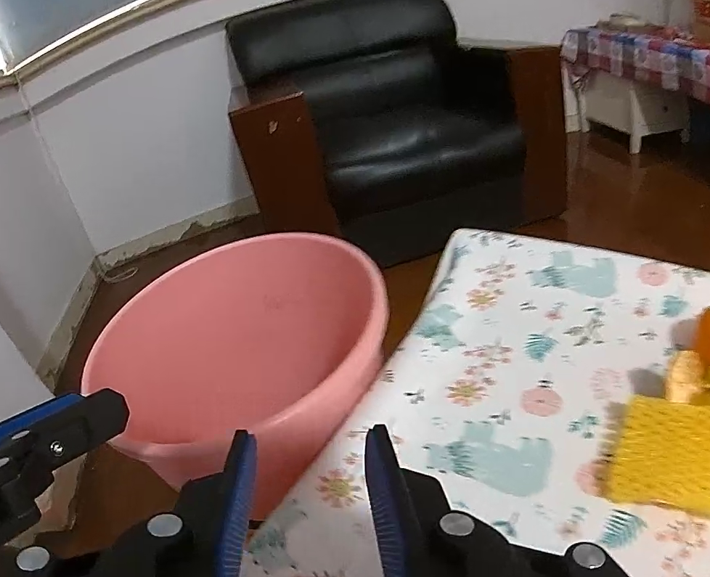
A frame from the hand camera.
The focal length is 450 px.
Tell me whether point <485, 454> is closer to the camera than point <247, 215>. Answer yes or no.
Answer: Yes
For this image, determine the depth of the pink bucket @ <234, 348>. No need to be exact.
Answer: Approximately 41cm
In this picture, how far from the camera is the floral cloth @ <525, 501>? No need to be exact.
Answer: Approximately 18cm
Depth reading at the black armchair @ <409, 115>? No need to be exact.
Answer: Approximately 128cm
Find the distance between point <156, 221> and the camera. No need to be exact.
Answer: Approximately 175cm
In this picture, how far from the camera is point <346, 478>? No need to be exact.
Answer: Approximately 21cm
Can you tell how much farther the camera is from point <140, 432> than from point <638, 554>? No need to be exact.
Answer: Approximately 16cm
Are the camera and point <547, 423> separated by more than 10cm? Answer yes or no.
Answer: Yes
